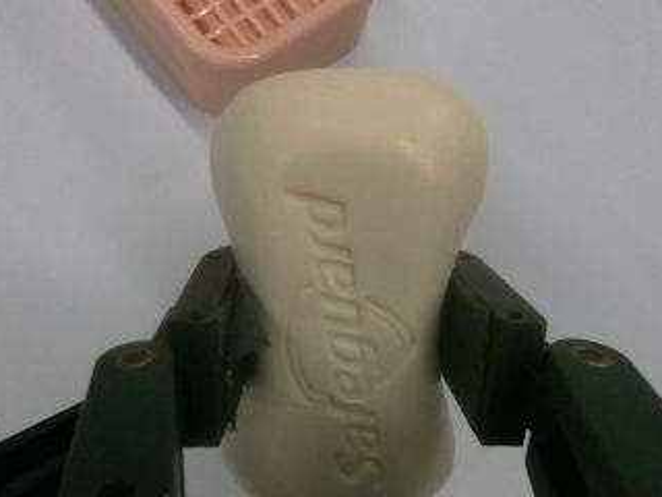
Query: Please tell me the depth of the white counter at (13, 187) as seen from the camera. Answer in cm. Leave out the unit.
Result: 15.3
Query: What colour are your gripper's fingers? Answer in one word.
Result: Black
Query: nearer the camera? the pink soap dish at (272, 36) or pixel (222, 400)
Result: pixel (222, 400)
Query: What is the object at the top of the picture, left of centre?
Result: It is a pink plastic soap dish with a slotted grid.
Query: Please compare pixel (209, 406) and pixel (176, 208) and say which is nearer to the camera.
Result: pixel (209, 406)
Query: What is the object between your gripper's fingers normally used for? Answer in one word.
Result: Washing
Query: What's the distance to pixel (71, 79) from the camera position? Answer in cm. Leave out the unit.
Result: 16.4
